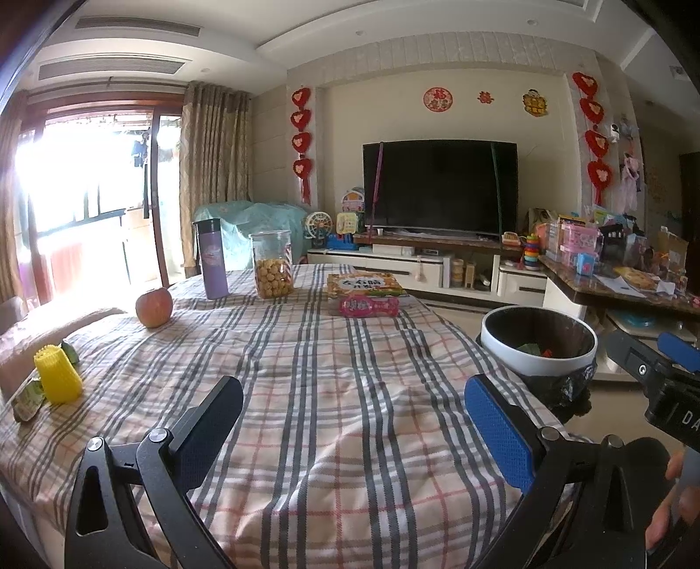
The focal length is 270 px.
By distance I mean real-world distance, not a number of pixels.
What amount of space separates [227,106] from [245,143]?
0.538 m

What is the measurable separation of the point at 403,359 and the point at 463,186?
5.797 feet

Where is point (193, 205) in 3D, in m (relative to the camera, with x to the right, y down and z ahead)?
(-1.564, -0.923, 2.164)

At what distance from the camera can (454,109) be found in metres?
1.680

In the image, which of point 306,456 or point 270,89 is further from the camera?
point 270,89

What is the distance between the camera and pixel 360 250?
211.4 centimetres

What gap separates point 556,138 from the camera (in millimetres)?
1366

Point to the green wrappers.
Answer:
(29, 401)

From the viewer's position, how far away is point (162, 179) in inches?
81.09

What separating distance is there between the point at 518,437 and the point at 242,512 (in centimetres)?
19.8

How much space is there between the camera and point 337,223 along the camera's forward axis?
89.90 inches

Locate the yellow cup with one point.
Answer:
(57, 374)

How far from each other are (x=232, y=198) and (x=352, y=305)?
2765mm

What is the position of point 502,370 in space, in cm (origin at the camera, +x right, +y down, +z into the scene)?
(18.5, 8.8, 29.3)

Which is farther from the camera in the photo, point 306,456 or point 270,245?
point 270,245

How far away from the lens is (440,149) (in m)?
1.691

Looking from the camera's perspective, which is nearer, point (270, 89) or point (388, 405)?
point (388, 405)

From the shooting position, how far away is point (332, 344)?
1.261 ft

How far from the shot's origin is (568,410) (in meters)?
0.253
